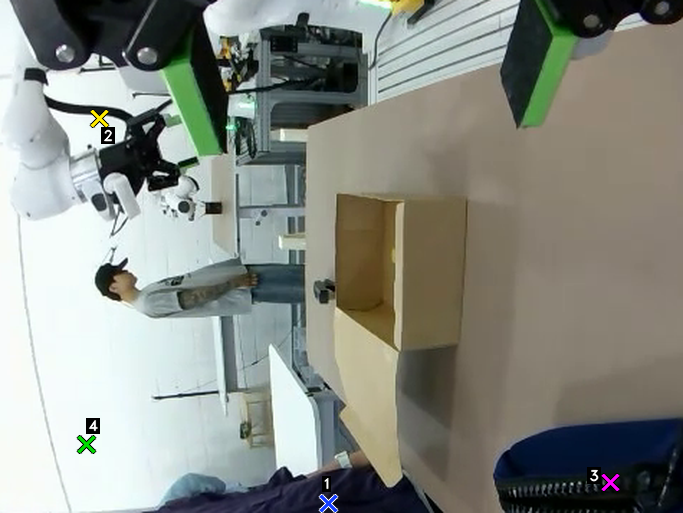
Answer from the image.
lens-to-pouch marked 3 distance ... 29 centimeters
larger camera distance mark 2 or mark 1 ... mark 2
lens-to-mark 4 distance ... 405 centimeters
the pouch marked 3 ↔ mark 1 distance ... 62 centimeters
